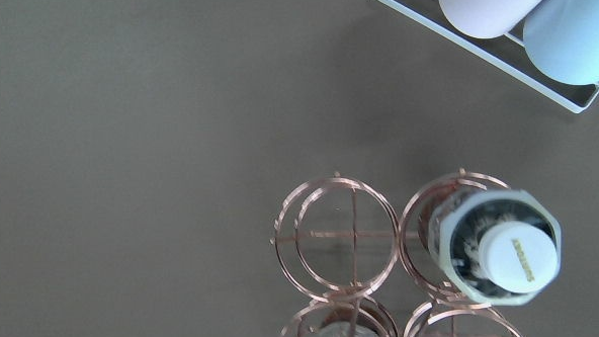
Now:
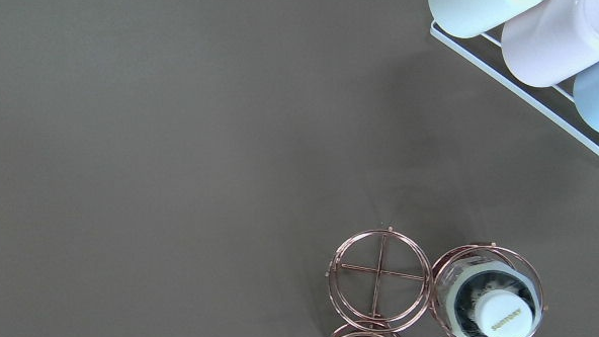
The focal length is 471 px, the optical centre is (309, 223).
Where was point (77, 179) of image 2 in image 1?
[46, 208]
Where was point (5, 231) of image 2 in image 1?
out of view
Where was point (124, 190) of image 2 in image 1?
[95, 216]
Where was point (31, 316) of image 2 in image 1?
out of view
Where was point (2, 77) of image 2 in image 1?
out of view
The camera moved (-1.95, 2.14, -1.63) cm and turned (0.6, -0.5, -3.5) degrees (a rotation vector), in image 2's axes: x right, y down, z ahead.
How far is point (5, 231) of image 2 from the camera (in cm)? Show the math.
In image 1: out of view, so can't triangulate
Depth ≈ 56.1 cm
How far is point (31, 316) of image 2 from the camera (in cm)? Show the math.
In image 1: out of view, so can't triangulate
Depth ≈ 55.0 cm
